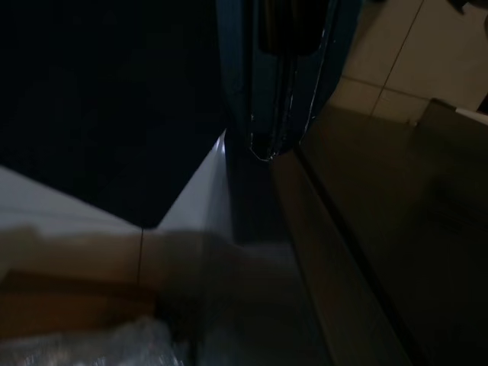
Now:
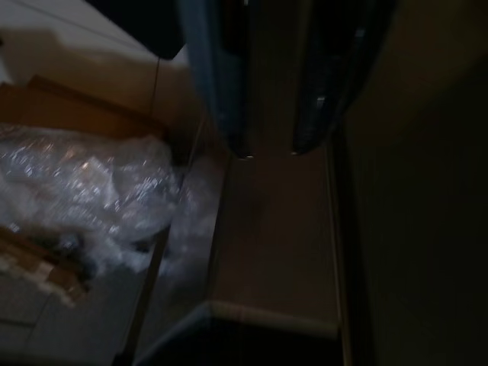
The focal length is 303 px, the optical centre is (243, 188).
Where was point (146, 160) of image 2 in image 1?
[143, 352]
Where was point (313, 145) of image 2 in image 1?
on the gripper
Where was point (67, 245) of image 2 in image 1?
out of view
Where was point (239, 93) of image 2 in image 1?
on the gripper
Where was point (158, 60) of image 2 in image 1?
[142, 231]
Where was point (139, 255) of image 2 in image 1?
out of view
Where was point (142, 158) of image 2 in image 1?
[138, 350]
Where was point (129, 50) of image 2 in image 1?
[111, 228]
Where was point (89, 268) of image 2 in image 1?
out of view
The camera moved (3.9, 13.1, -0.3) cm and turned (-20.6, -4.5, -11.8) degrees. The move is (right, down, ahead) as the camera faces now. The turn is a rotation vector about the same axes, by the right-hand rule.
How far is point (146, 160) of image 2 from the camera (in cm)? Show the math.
In image 1: (143, 352)
Lens distortion: small
Without the rotation = (143, 352) rotated by (20.6, 4.5, 11.8) degrees = (161, 210)
Disparity in y = 210 - 160 = 50 px
Pixels from centre = 210 - 188 = 22 px
Depth = (focal length * move down - pixels from centre * move ahead) / disparity = (303 * 13.1 - 22 * (-0.3)) / 50 = (3969.3 - (-6.6)) / 50 = 3975.9 / 50 = 79.5 cm
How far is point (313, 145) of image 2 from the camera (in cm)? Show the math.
In image 1: it moves with the camera, so can't triangulate
Estimated depth ≈ 9.2 cm
